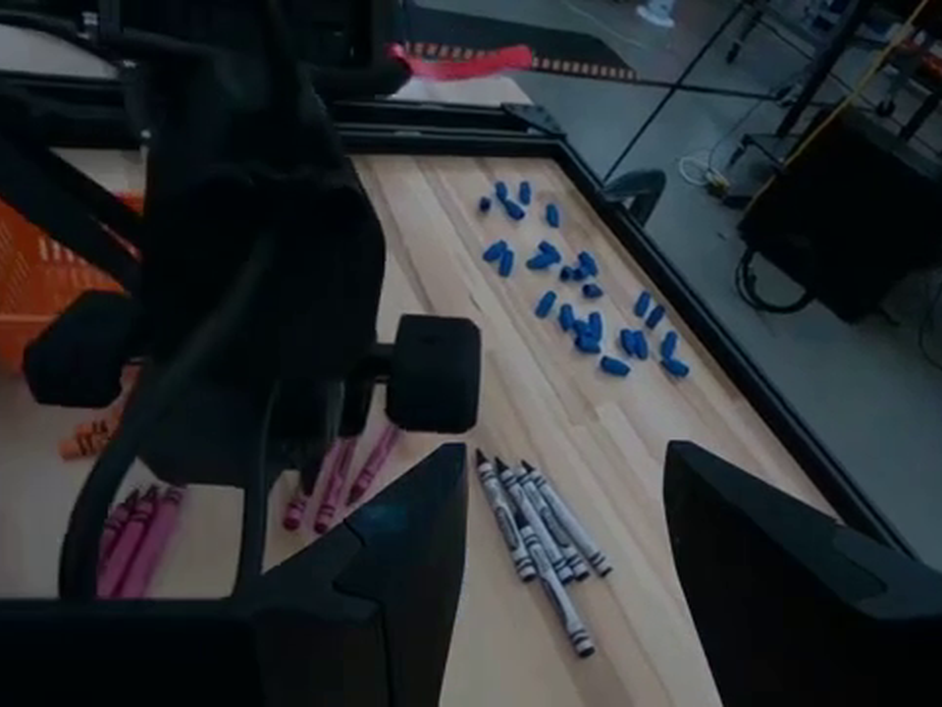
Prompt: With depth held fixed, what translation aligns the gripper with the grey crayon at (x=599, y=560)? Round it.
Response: 5 cm to the right, then 20 cm down.

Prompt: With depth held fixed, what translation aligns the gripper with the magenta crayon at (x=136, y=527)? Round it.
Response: 20 cm to the left, then 14 cm down.

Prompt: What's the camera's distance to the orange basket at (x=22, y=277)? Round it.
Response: 39 cm.

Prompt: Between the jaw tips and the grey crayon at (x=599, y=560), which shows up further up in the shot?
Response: The jaw tips.

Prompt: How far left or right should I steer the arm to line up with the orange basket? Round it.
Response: 31 cm to the left.

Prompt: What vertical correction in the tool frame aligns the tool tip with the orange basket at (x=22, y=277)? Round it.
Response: 4 cm down.

